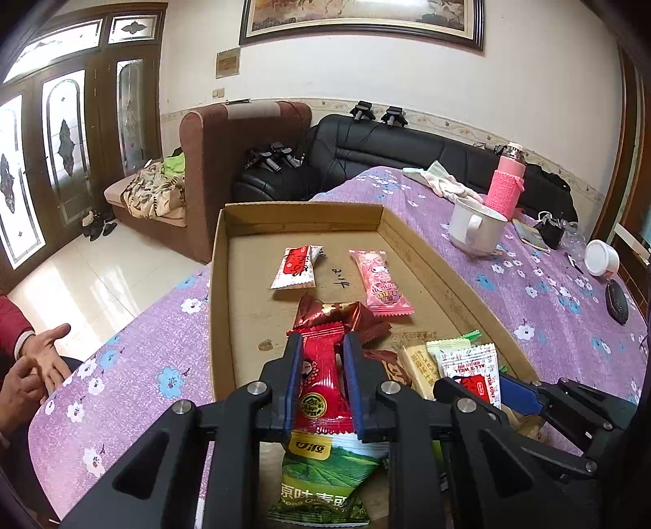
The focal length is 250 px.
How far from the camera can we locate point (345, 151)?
143.3 cm

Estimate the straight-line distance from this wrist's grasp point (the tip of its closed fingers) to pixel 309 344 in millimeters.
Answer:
9

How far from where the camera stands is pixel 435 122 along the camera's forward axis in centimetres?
131.7

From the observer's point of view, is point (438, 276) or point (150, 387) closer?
point (150, 387)

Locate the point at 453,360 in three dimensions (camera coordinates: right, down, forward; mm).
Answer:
(83, 55, 137)

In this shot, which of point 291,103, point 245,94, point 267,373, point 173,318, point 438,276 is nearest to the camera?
point 267,373

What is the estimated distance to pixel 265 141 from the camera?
129.7 cm

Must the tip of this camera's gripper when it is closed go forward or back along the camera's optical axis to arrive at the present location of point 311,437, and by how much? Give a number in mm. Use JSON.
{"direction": "back", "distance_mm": 34}

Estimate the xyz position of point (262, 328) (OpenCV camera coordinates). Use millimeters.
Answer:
(-47, 42, 185)

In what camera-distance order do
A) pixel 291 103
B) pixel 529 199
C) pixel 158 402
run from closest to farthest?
pixel 158 402
pixel 529 199
pixel 291 103

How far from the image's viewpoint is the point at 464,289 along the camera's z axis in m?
0.21

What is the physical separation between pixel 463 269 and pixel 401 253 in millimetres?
89

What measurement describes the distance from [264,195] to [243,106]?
20.49 inches

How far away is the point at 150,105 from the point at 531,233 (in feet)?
11.49

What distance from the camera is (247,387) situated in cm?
7.9

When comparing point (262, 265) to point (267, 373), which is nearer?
point (267, 373)

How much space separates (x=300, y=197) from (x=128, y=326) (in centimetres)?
124.5

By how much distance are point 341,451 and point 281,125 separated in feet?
5.34

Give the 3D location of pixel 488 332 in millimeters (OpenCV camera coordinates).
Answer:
(142, 50, 176)

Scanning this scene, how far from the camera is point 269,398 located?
76 mm

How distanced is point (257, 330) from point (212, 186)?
118.9 centimetres

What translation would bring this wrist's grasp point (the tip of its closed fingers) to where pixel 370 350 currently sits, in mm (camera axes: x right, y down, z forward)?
(33, 18, 35)

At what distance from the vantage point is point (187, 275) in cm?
138.7

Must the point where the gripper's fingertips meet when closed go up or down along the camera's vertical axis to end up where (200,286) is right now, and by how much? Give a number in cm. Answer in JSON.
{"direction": "up", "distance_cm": 2.2}

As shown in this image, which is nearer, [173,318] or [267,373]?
[267,373]

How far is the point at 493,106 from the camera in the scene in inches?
41.73

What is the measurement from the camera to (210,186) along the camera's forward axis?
112.9 centimetres
